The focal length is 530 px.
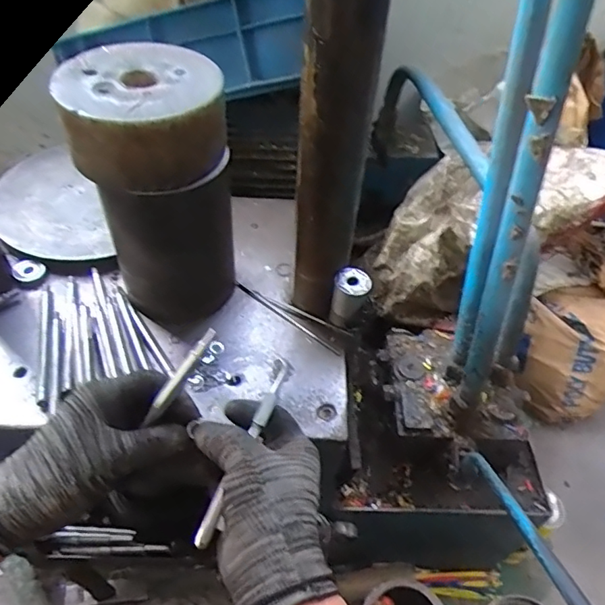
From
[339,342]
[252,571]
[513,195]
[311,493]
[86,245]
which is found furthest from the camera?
[86,245]

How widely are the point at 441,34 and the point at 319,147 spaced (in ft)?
2.11

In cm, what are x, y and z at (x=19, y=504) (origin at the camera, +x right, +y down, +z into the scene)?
(-18.4, 13.1, 34.5)

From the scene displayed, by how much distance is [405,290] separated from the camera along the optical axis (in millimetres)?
745

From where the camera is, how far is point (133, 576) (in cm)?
82.5

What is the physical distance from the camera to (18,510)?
34.7 cm

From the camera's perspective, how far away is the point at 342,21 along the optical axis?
390 mm

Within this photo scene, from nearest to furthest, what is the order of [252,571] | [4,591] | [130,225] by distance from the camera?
[252,571], [130,225], [4,591]

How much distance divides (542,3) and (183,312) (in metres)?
0.49

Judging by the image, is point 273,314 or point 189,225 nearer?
point 189,225

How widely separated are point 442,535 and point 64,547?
56.7 cm

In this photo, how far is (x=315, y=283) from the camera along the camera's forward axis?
617 millimetres

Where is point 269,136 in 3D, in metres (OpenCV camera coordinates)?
(-0.053, -0.270, 0.864)

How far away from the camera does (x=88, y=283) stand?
26.04 inches

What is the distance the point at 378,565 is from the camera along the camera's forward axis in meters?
0.82

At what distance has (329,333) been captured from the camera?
62.7cm

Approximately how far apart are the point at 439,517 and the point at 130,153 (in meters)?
0.56

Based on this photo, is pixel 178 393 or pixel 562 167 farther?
pixel 562 167

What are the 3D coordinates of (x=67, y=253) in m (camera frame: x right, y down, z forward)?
(-0.295, -0.061, 0.665)

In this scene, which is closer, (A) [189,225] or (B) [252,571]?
(B) [252,571]

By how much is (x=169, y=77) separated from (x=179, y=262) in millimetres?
191

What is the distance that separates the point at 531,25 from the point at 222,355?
1.419ft

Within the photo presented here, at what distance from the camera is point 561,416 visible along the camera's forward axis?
1014mm
